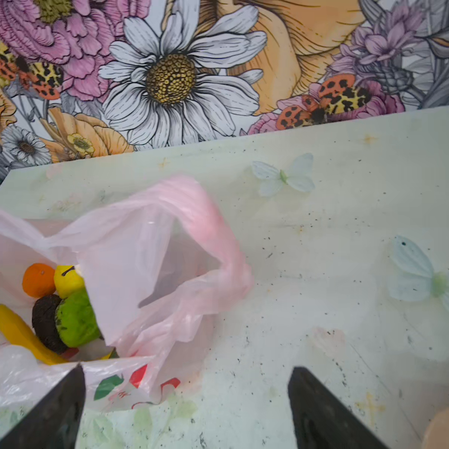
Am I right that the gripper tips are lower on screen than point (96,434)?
no
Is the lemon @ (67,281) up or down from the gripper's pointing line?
down
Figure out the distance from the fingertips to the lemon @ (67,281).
roughly 13.4 inches
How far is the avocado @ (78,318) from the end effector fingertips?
roughly 11.4 inches
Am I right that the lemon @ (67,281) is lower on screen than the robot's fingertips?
no
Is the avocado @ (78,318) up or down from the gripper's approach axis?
down
